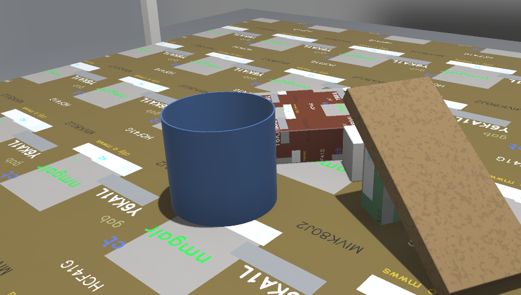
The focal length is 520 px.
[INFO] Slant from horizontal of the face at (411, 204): 32 degrees
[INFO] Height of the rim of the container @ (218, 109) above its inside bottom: 8.4cm
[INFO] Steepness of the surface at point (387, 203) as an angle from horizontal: 90 degrees
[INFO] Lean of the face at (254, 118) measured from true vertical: 0 degrees
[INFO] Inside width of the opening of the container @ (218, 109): 9.9cm
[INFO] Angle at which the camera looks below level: 25 degrees
